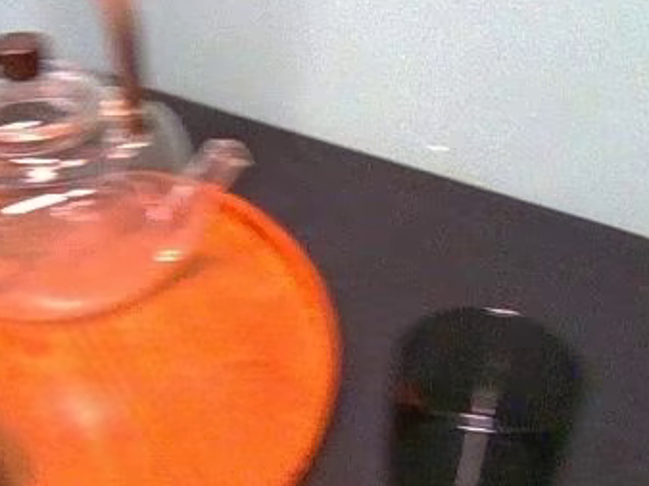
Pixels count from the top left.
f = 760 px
Q1. camera to point column 459, row 62 distance pls
(Unit: cm)
A1. 46.6

Q2. camera to point column 400, row 300 distance pls
(Unit: cm)
A2. 38.6

Q3. camera to point column 527, row 154 distance pls
(Unit: cm)
A3. 46.8

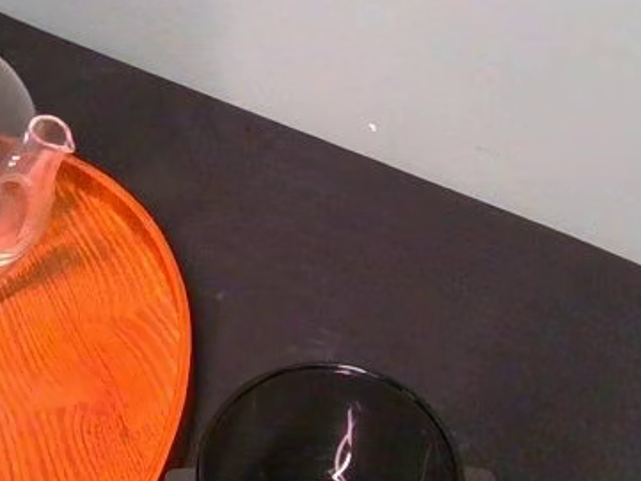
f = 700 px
Q4. camera to point column 54, row 382 distance pls
(Unit: cm)
A4. 25.2

Q5. camera to point column 52, row 174 distance pls
(Unit: cm)
A5. 24.2

Q6. camera to point column 498, row 157 distance pls
(Unit: cm)
A6. 35.8

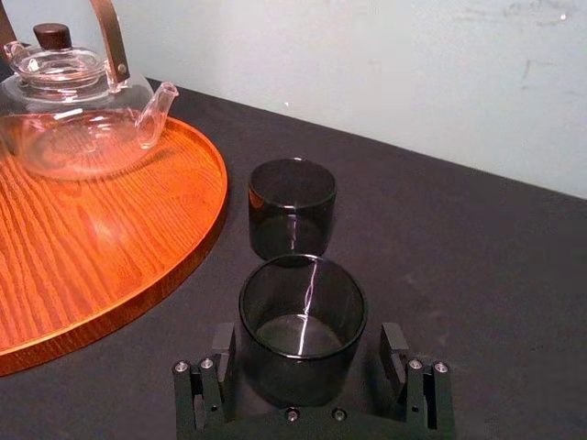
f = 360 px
Q7. camera to point column 530, row 308 distance pls
(Unit: cm)
A7. 25.7

Q8. camera to point column 483, row 365 distance pls
(Unit: cm)
A8. 22.1

Q9. camera to point column 546, row 390 distance pls
(Unit: cm)
A9. 21.1

